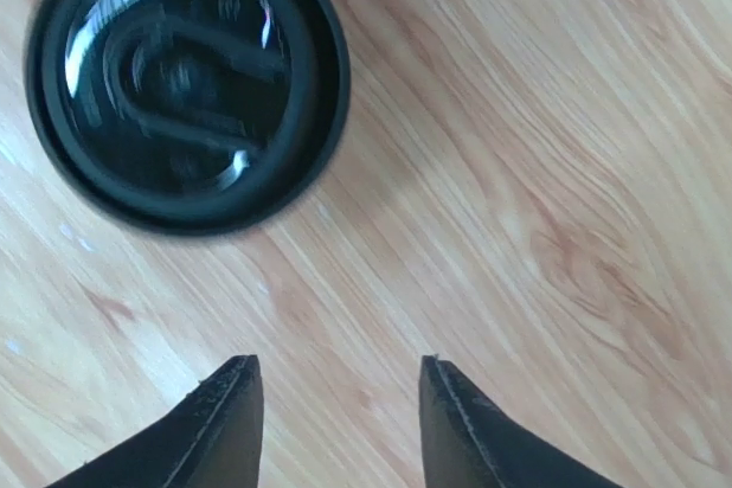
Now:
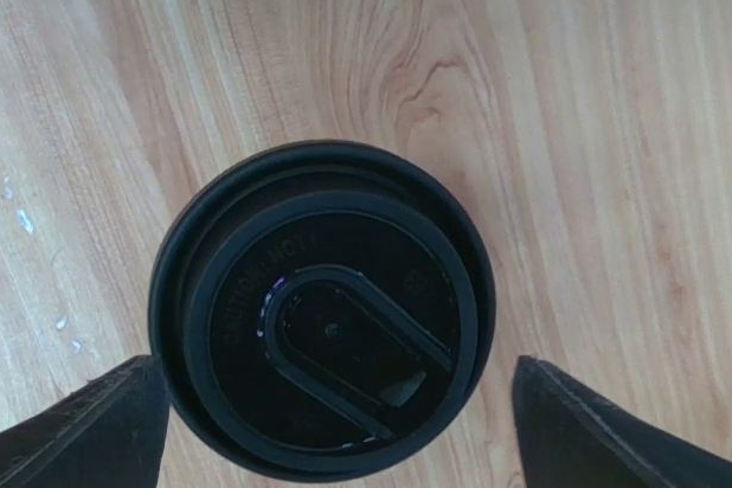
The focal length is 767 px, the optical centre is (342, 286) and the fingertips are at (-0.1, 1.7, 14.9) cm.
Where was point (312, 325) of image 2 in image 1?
[165, 74]
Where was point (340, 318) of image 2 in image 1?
[179, 66]
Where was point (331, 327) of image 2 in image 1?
[174, 76]
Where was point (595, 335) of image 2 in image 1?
[558, 63]
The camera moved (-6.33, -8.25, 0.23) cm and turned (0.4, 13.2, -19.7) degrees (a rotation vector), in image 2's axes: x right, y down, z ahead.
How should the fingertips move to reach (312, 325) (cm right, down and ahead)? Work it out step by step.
In image 1: (165, 74)
Lens distortion: small
Without the rotation = (165, 74) rotated by (-0.4, -13.2, 19.7) degrees = (60, -17)
Disparity in y = -17 − 325 = -342 px
Pixels from centre = -17 − 286 = -303 px
Depth = (focal length × move down − pixels from centre × move ahead) / disparity = (767 × (-8.25) − (-303) × 0.23) / (-342) = (-6327.75 − (-69.69)) / (-342) = -6258.06 / (-342) = 18.3 cm
Right of the camera = (x − centre x) × depth / focal length = (312 − 342) × 18.3 / 767 = -0.7 cm
Down from the camera = (y − centre y) × depth / focal length = (325 − 286) × 18.3 / 767 = 0.9 cm
From the fingertips = (right, down, depth) − fingertips = (-0.7, 0.9, 18.3) − (-0.1, 1.7, 14.9) = (-0.6, -0.8, 3.4) cm
Between the fingers? no
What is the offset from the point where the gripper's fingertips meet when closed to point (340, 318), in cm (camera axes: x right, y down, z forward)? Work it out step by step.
In image 1: (179, 66)
Lens distortion: small
Without the rotation = (179, 66) rotated by (-0.4, -13.2, 19.7) degrees = (78, -19)
Disparity in y = -19 − 318 = -337 px
Pixels from centre = -19 − 286 = -305 px
Depth = (focal length × move down − pixels from centre × move ahead) / disparity = (767 × (-8.25) − (-305) × 0.23) / (-337) = (-6327.75 − (-70.15)) / (-337) = -6257.6 / (-337) = 18.6 cm
Right of the camera = (x − centre x) × depth / focal length = (340 − 342) × 18.6 / 767 = 0.0 cm
Down from the camera = (y − centre y) × depth / focal length = (318 − 286) × 18.6 / 767 = 0.8 cm
From the fingertips = (right, down, depth) − fingertips = (0.0, 0.8, 18.6) − (-0.1, 1.7, 14.9) = (0.1, -0.9, 3.7) cm
Between the fingers? no
